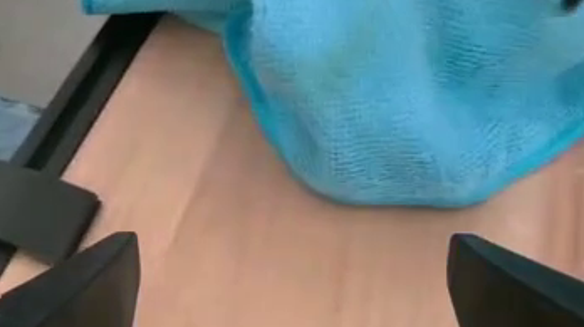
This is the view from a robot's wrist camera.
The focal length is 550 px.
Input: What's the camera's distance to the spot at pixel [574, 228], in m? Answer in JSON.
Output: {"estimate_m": 0.180}
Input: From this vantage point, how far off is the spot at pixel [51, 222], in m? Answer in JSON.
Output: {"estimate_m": 0.158}
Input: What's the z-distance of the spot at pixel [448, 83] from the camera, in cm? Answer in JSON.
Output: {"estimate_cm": 16.2}
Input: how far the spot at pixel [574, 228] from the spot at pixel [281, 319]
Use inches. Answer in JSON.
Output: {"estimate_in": 3.9}
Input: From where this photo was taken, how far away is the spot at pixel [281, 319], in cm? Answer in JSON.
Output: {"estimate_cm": 15.5}
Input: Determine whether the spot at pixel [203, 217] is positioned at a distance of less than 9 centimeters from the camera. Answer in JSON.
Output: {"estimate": false}
